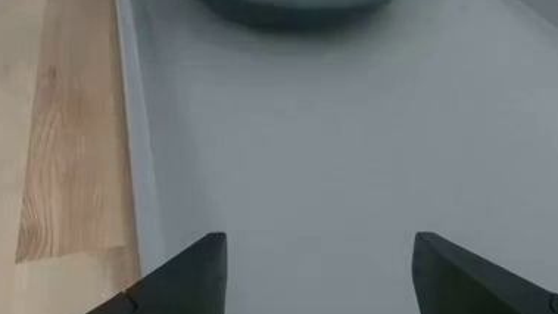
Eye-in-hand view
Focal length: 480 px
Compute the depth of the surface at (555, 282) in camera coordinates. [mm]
207 millimeters.
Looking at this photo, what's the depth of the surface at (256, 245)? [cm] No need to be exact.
21 centimeters.
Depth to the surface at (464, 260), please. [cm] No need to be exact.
9 centimeters.
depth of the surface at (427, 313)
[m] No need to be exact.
0.10 meters.
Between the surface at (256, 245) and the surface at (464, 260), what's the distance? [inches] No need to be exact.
5 inches.
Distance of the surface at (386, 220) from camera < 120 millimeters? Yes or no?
No.
